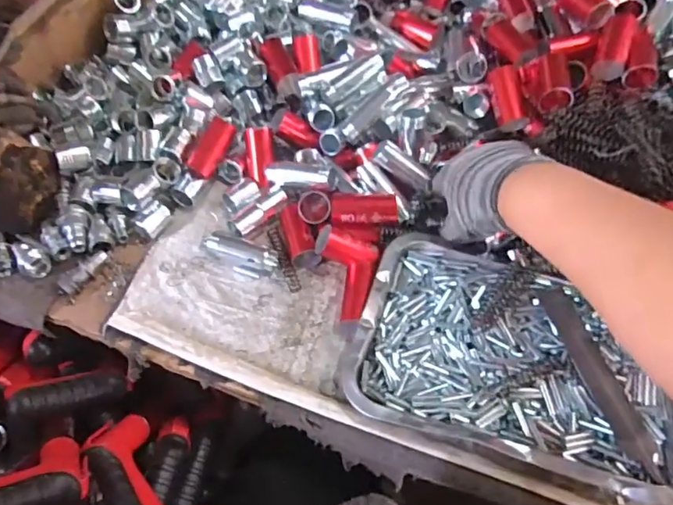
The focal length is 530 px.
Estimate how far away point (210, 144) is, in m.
0.55
